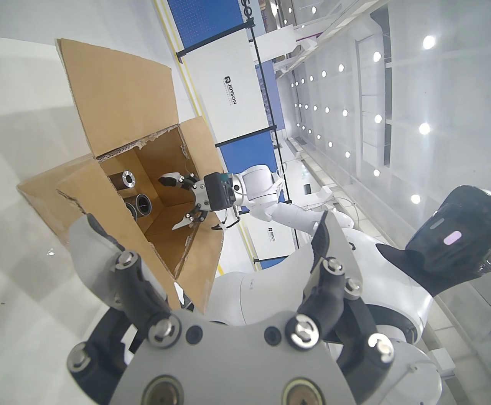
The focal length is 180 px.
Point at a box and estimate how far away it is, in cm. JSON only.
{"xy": [123, 94], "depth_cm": 25.2}
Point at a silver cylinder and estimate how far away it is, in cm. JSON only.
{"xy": [140, 201], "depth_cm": 41.5}
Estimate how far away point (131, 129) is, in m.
0.275
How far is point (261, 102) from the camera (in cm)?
277.8
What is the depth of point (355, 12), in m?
3.584
